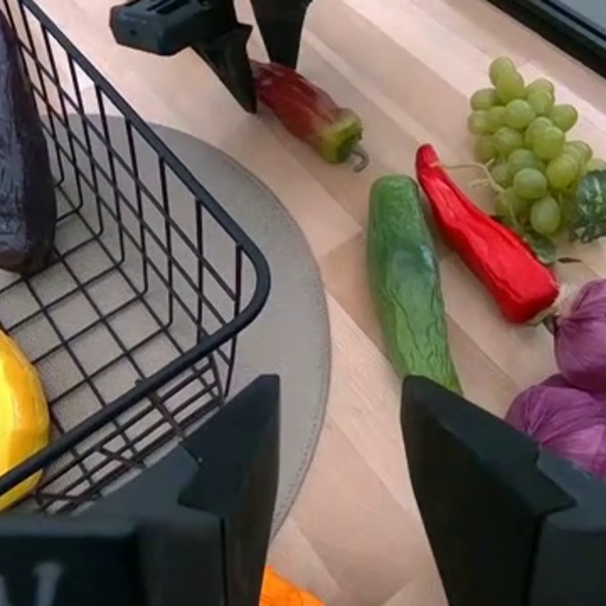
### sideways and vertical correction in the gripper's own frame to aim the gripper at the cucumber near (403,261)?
4.7 centimetres to the right and 3.0 centimetres down.

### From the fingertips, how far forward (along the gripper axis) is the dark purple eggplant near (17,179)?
21.5 centimetres.

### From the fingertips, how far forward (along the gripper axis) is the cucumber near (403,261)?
19.7 centimetres.

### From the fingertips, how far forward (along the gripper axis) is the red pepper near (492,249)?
20.9 centimetres.

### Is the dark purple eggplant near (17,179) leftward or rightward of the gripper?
Left.

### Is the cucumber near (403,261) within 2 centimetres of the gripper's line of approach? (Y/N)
N.

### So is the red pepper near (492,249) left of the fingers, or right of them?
Right.

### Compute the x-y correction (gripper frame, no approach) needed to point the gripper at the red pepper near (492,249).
10.0 centimetres to the right and 2.7 centimetres down.

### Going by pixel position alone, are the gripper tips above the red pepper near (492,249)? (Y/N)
N.

